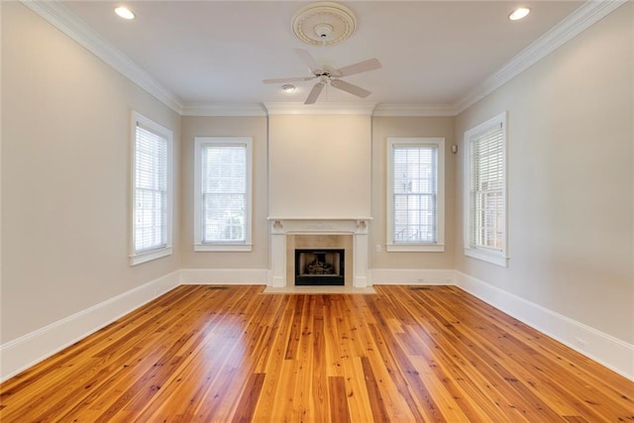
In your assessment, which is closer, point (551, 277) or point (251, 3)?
point (251, 3)

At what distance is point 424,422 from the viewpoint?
1.76m

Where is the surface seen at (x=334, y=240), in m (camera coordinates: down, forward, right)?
(0.48, 4.96, 0.29)

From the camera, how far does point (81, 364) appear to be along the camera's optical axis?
242 cm

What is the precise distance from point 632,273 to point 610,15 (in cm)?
206

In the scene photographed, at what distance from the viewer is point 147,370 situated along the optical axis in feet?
7.69

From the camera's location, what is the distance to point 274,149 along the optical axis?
16.3 feet

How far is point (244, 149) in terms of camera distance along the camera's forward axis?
16.7 feet

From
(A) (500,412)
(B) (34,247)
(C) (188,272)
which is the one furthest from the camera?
(C) (188,272)

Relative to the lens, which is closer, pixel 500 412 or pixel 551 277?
pixel 500 412

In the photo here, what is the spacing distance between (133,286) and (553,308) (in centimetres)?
473

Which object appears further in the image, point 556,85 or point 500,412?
point 556,85

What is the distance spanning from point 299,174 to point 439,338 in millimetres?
3111

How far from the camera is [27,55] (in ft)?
7.77

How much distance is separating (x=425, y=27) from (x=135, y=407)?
12.5 feet

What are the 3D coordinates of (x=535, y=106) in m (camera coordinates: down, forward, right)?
(-1.13, 3.21, 2.35)

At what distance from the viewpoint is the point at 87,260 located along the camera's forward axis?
2.99m

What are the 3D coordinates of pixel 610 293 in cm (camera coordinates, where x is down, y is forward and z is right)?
(67, 243, 238)

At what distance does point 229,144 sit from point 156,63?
1.67 metres

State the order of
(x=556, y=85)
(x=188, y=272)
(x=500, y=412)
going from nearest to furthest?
(x=500, y=412) → (x=556, y=85) → (x=188, y=272)

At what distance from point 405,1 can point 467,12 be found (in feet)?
1.99

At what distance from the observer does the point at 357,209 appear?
4.95m

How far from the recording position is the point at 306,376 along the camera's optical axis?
7.36 ft
